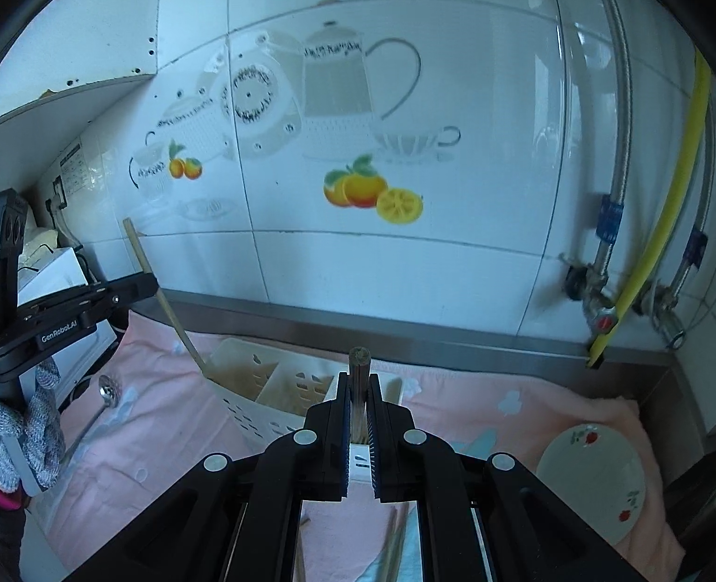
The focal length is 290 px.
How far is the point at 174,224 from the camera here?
353 millimetres

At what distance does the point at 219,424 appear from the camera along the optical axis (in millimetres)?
342

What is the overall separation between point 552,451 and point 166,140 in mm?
634

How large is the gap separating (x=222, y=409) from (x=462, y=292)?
0.36 m

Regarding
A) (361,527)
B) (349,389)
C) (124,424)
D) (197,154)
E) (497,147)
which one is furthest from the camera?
(124,424)

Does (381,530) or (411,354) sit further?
(411,354)

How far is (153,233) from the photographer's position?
1.232 ft

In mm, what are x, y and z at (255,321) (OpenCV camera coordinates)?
(-143, 41, 382)

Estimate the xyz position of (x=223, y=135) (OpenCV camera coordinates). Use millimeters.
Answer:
(-150, -178, 265)

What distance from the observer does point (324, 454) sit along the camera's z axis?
7.1cm

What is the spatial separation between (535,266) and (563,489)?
0.911 ft

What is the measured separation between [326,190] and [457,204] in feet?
0.43

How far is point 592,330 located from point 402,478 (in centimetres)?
25.5

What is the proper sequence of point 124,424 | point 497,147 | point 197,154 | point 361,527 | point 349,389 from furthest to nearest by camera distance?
1. point 124,424
2. point 197,154
3. point 361,527
4. point 497,147
5. point 349,389

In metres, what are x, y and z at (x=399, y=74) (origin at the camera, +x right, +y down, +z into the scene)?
(0.037, -0.191, 0.198)

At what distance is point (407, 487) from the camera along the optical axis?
63 mm

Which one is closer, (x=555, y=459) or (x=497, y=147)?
(x=497, y=147)

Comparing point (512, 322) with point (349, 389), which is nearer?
point (349, 389)

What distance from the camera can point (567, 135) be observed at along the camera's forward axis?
0.18m

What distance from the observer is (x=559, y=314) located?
280 mm

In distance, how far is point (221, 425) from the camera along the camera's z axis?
342mm

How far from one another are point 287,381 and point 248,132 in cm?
26.9

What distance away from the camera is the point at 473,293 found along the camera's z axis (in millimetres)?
301
